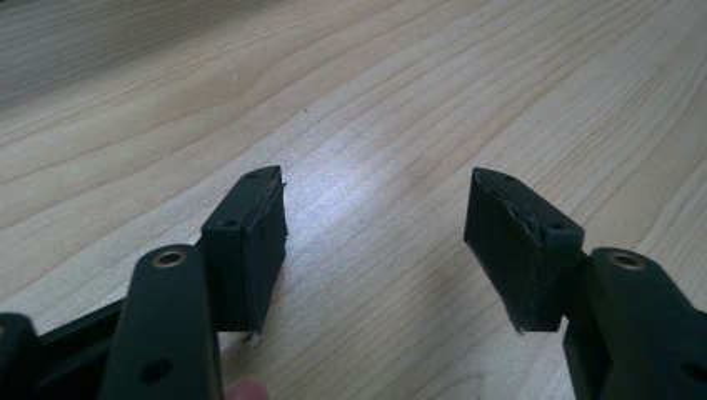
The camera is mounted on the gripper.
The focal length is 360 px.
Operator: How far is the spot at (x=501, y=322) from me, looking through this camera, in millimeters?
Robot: Approximately 115 mm
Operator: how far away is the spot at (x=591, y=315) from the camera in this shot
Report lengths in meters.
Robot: Approximately 0.067 m
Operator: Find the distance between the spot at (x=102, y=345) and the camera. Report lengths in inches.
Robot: Approximately 2.6 in
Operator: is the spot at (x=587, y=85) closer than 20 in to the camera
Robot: Yes
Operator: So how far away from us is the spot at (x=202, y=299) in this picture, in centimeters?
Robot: Approximately 6.0 cm
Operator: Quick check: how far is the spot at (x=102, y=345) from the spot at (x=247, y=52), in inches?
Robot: Approximately 4.4 in
